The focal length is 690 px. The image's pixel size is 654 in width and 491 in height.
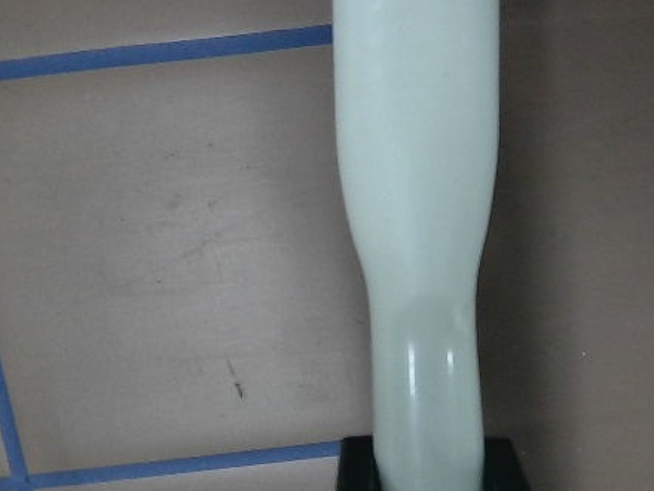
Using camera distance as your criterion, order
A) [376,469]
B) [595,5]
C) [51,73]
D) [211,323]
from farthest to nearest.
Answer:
1. [211,323]
2. [51,73]
3. [595,5]
4. [376,469]

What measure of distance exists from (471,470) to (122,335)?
30.3cm

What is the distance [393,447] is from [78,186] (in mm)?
295

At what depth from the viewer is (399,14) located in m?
0.151

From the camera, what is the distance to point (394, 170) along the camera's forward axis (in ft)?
0.501

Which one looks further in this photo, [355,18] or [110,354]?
[110,354]

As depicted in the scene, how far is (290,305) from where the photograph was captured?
0.399 m

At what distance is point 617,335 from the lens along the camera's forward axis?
0.394m

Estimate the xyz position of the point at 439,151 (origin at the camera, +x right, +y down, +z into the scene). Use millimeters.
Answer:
(25, -21, 152)

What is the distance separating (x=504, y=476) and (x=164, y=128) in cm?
29.2

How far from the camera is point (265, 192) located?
384mm

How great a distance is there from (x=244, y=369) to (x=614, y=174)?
0.239 meters

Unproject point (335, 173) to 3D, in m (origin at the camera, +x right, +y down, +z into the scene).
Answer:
(0.005, -0.040, 0.379)

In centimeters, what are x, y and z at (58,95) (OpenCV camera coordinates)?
(-14.2, -7.9, 37.7)

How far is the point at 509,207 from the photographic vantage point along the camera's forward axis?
379 millimetres

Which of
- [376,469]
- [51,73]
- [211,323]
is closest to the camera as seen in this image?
[376,469]

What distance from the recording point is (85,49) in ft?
1.215

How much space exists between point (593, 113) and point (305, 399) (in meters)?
0.232

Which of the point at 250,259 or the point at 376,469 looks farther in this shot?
the point at 250,259

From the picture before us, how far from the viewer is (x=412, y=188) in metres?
0.152

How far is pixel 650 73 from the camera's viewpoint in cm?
35.8

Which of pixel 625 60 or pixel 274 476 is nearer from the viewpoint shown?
pixel 625 60

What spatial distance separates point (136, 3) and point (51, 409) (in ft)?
0.779
